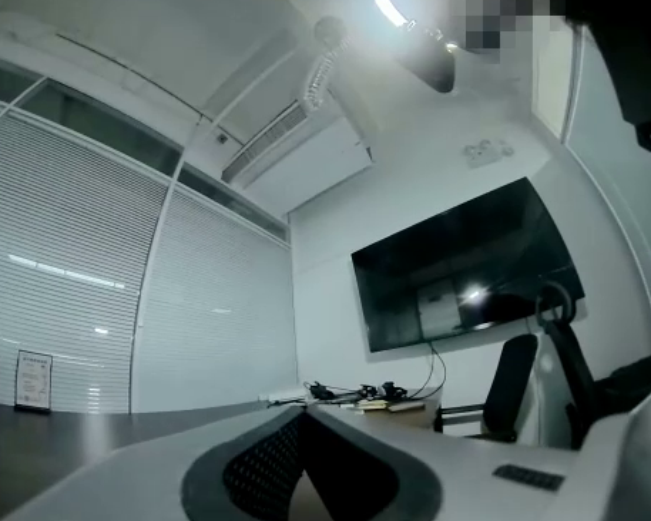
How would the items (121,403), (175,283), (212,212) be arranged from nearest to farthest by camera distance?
(121,403)
(175,283)
(212,212)

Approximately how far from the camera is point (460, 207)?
3.970 ft

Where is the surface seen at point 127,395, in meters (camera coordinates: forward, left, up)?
(0.642, 0.942, -0.606)

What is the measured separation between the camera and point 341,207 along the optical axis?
2115mm

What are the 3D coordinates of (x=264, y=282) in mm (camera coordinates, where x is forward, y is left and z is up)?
(1764, 517, -180)

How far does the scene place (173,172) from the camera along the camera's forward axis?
1362 millimetres

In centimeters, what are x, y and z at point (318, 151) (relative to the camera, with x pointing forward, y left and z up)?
(173.0, 4.6, 90.1)

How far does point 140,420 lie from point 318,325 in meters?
1.414

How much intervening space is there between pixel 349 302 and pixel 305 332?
48.5 centimetres

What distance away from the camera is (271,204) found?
7.178 feet

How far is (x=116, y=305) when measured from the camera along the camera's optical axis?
773 millimetres

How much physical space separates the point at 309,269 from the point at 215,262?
891 mm

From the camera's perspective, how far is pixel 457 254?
3.769ft

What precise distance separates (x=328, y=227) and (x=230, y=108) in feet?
4.307

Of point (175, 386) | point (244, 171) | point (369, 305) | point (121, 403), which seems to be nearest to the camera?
point (121, 403)

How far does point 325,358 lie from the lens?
1604 millimetres

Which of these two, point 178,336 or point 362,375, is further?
point 362,375

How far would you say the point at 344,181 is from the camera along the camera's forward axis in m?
2.221

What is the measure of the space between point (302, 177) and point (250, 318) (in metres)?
1.318

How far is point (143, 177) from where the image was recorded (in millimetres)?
1131

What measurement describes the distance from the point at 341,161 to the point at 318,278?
3.410 feet

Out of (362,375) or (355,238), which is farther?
(355,238)

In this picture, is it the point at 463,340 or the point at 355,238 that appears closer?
the point at 463,340
